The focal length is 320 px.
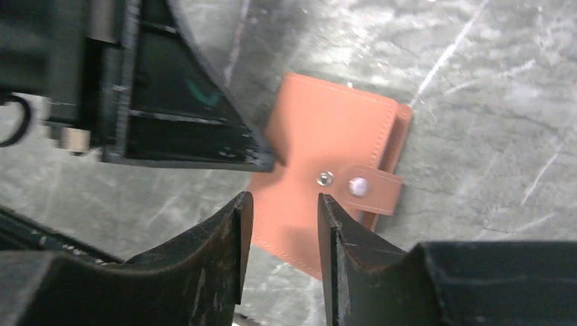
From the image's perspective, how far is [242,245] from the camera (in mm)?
123

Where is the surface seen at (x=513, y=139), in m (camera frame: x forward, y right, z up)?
(0.168, 0.120, 0.013)

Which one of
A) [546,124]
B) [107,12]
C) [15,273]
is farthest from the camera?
[546,124]

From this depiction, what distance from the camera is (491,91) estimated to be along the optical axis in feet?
0.563

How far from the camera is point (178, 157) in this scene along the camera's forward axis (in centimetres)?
16.1

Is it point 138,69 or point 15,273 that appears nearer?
point 15,273

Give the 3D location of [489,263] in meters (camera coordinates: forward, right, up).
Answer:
(0.032, 0.020, -0.010)

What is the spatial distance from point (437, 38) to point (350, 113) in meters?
0.066

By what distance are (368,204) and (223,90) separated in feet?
0.318

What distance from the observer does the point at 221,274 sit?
91 millimetres

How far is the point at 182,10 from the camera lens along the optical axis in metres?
0.239

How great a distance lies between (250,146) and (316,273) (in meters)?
0.084

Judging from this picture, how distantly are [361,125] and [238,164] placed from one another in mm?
71

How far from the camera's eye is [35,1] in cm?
12.7

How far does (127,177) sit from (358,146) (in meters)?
0.180

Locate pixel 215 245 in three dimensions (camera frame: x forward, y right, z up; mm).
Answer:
(88, -20, -22)

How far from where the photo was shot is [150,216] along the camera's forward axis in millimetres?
244

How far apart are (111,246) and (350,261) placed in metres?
0.245

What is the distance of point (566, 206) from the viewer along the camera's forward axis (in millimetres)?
159

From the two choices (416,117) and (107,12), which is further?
(416,117)

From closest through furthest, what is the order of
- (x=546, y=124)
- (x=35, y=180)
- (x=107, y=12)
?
(x=107, y=12)
(x=546, y=124)
(x=35, y=180)

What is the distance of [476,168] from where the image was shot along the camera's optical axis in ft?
0.569

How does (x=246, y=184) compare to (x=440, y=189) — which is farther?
(x=246, y=184)
